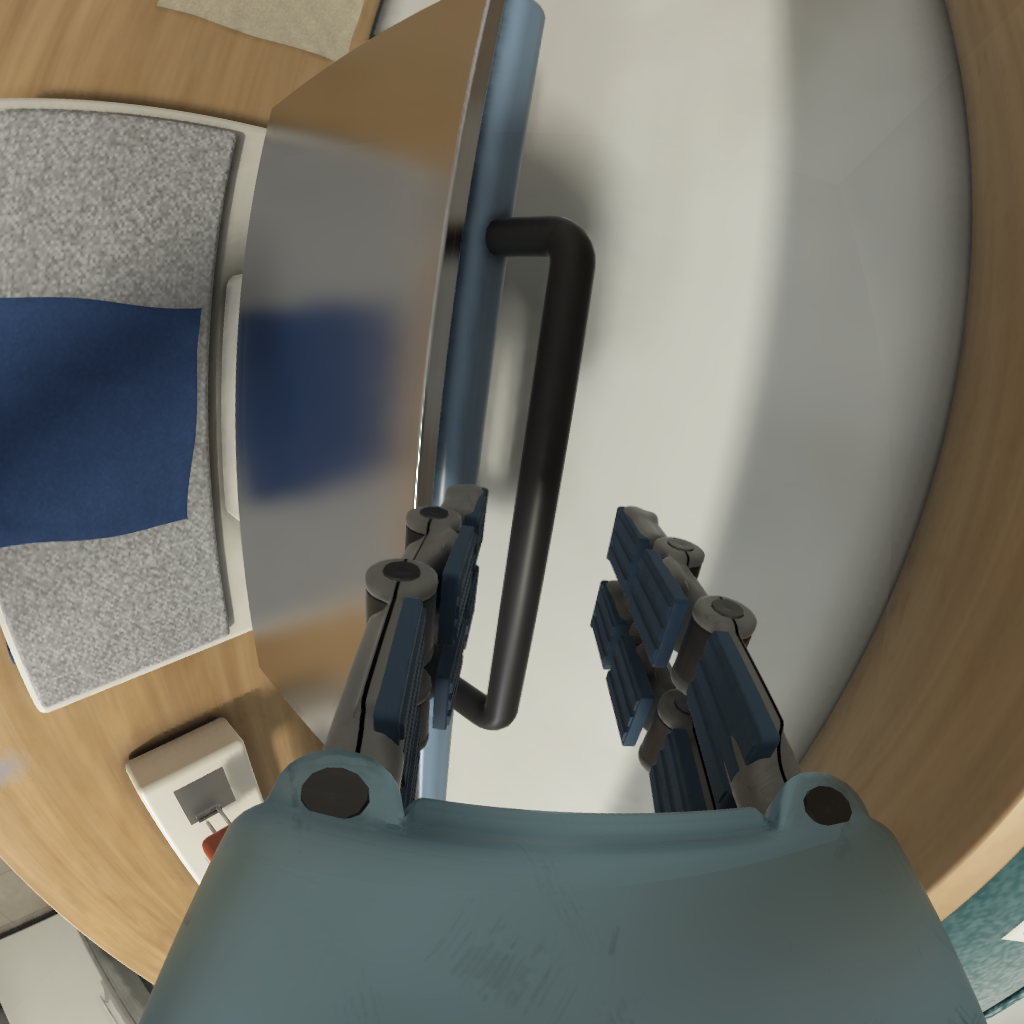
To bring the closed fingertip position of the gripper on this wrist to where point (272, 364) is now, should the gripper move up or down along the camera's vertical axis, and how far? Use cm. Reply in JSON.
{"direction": "up", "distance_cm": 12.2}

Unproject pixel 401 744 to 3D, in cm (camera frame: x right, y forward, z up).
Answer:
(-1.6, 6.3, -3.3)

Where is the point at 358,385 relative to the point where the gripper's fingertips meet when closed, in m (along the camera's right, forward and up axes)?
(-0.086, 0.077, 0.086)

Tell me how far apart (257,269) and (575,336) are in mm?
261

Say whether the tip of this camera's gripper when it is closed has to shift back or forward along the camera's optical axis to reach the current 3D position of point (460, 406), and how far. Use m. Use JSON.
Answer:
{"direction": "forward", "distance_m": 0.062}

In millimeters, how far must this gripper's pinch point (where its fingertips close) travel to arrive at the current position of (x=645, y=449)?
237

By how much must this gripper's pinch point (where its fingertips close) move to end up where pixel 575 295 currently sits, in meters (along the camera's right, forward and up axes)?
(0.013, 0.020, 0.104)

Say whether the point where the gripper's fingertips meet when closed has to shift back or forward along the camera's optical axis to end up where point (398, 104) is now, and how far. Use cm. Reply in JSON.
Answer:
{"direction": "forward", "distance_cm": 2.6}

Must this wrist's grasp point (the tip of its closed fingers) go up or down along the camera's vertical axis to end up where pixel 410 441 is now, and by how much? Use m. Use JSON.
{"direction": "up", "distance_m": 0.054}

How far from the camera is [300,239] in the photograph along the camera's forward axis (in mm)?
242

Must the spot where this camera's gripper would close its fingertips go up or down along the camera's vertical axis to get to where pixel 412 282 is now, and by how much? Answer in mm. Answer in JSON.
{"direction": "up", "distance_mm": 122}

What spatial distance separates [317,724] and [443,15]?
49.0 centimetres

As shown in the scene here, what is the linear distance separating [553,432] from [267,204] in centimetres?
28.3

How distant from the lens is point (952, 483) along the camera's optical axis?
7.76 inches

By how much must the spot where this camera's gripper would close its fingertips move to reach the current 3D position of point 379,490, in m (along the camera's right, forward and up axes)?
(-0.074, 0.081, 0.034)

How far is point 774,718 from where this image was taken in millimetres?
65

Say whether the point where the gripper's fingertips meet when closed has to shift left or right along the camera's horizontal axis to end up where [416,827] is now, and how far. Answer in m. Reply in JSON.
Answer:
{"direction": "left", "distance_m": 0.020}

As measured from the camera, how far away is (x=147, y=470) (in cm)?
34.4

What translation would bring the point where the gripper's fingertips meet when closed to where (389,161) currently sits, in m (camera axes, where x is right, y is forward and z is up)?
(-0.069, 0.037, 0.191)

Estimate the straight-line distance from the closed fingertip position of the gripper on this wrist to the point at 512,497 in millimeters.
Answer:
289
